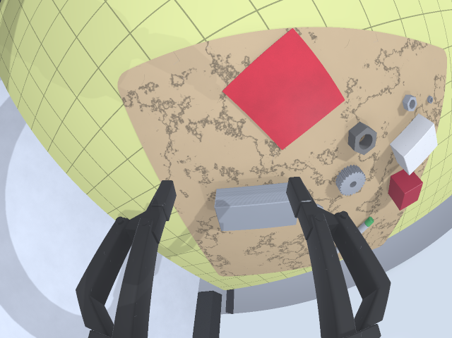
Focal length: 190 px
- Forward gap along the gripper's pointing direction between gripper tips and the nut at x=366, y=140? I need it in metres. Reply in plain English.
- The remaining forward travel before the fingers are even with the nut at x=366, y=140 is 0.078 m.
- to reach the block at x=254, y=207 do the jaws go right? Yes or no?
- yes
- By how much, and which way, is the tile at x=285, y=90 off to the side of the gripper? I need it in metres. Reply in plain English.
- To line the gripper up with the tile at x=285, y=90, it needs to move 0.054 m right.
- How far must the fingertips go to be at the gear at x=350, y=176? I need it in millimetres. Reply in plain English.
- The gear at x=350, y=176 sits 177 mm from the gripper's fingertips.
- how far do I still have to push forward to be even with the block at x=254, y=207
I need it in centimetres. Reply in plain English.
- The approach depth from the fingertips to the block at x=254, y=207 is about 6.1 cm.
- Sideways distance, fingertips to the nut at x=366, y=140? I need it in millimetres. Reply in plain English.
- The off-center distance of the nut at x=366, y=140 from the gripper centerline is 167 mm right.
